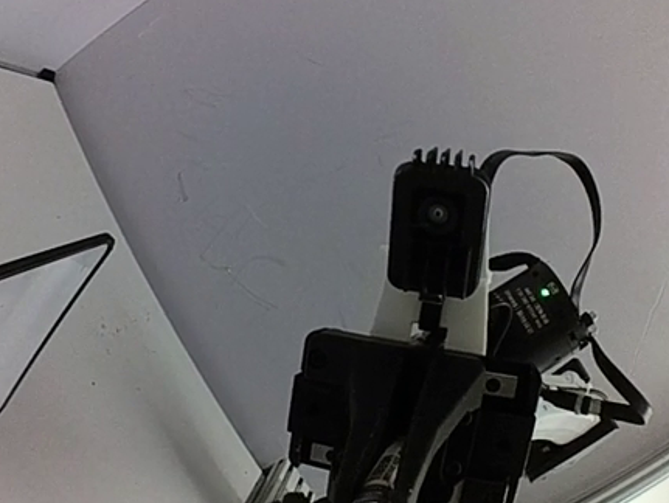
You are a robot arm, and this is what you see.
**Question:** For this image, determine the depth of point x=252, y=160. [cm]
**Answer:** ~76.9 cm

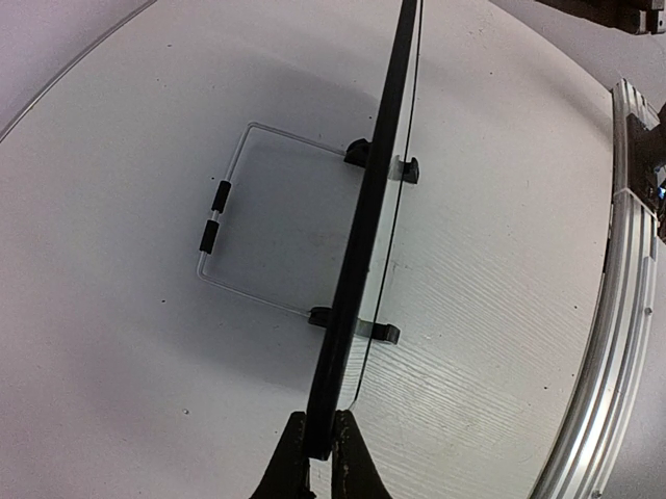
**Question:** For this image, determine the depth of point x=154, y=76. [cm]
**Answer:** ~34.5 cm

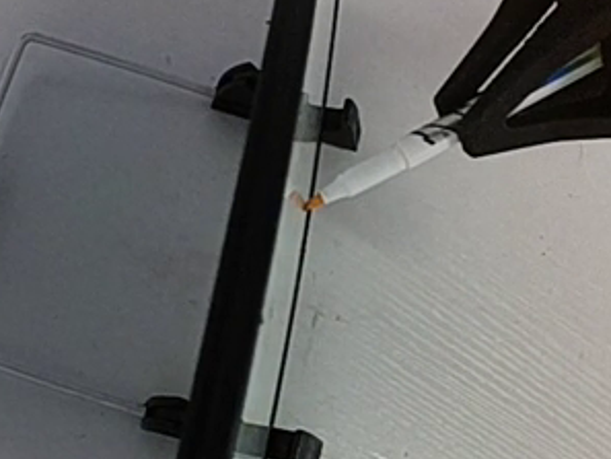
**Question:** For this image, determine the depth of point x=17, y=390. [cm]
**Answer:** ~26.3 cm

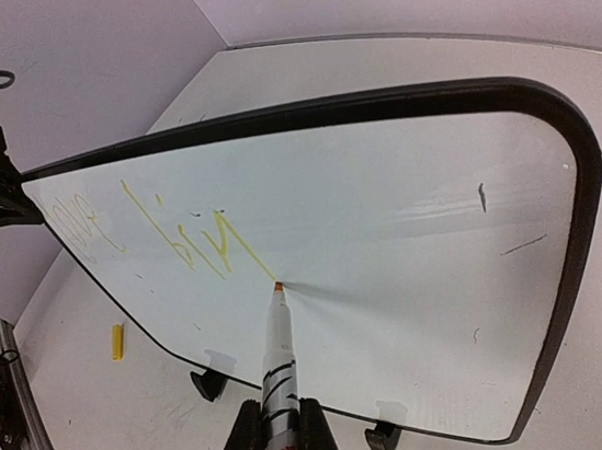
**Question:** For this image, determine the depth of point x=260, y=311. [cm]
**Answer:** ~16.9 cm

